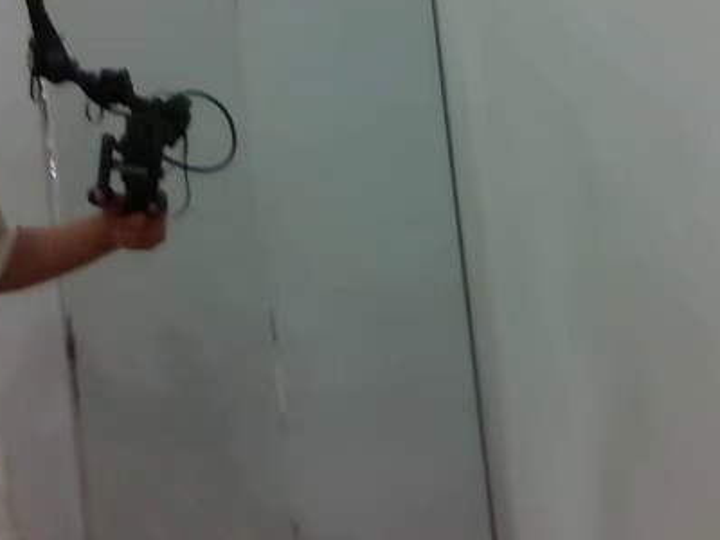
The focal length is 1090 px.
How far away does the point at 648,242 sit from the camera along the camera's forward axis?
4.043ft

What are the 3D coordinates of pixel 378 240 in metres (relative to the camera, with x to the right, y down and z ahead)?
(0.031, -0.049, 1.799)

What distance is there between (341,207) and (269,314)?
0.209 metres

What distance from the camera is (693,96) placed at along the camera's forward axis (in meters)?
1.106

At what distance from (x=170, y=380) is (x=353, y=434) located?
0.314m

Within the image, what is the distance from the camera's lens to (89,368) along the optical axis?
1753 mm

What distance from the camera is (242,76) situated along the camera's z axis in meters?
1.730

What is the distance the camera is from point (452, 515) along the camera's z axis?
6.086 feet

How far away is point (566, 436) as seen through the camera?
152.0 cm

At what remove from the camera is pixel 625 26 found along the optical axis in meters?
1.217

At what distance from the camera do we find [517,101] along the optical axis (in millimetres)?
1522

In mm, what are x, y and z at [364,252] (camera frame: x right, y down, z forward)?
(7, -28, 1798)

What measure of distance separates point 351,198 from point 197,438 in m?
0.462

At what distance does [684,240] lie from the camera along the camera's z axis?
116.0 cm

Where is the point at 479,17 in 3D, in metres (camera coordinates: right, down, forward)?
(0.179, -0.378, 1.608)

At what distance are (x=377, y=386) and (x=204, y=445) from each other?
29.6 centimetres

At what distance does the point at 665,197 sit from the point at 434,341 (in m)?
0.708

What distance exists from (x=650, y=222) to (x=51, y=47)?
722 mm

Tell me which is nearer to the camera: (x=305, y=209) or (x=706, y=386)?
(x=706, y=386)

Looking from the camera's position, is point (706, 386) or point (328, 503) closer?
point (706, 386)

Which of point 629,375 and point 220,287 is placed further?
point 220,287
